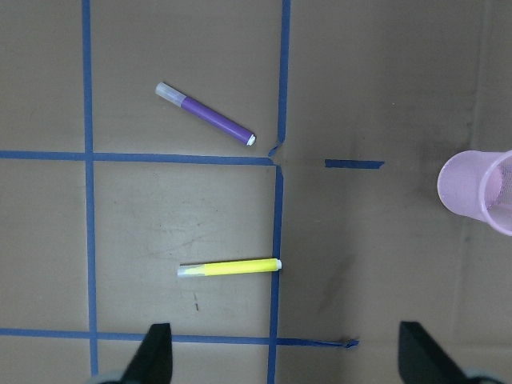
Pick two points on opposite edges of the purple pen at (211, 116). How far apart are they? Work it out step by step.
True size ≈ 13.6 cm
Endpoints: (157, 86), (254, 141)
Size in pixels = √((254 − 157)² + (141 − 86)²) = 112 px
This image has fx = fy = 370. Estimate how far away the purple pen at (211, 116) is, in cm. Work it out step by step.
Distance from the camera = focal length × true size ÷ size in pixels = 370 × 13.6 ÷ 112 = 44.9 cm
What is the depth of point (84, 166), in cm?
46.7
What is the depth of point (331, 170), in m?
0.465
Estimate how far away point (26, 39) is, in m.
0.447
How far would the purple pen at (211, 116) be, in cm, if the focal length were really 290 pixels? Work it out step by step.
Distance from the camera = focal length × true size ÷ size in pixels = 290 × 13.6 ÷ 112 = 35.2 cm
